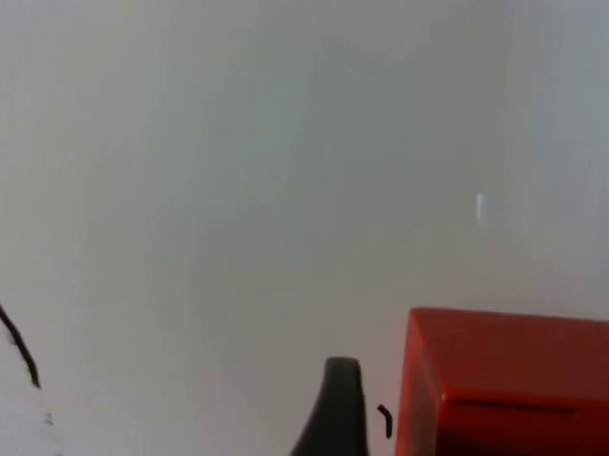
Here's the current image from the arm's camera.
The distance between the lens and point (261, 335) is 0.148 metres.
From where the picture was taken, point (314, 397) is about 0.149 metres away.
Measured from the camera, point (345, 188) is 0.141 metres away.
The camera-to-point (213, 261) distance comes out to 0.147 metres.
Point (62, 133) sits 0.146 metres from the camera.
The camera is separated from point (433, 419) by 0.100 metres.
